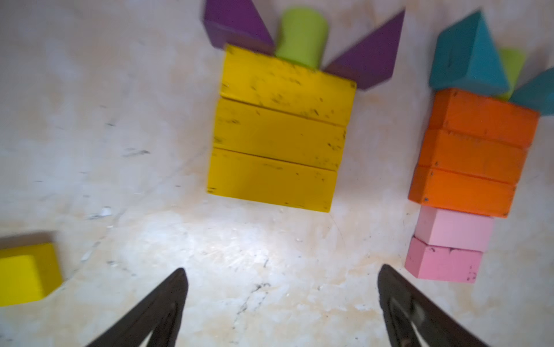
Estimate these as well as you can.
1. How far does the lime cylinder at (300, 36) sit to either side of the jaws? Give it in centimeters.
Should be 1.5 cm to the right.
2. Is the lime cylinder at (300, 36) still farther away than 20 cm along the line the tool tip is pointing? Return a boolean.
false
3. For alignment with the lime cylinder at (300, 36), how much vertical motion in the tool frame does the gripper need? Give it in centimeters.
The lime cylinder at (300, 36) is 10.6 cm up.
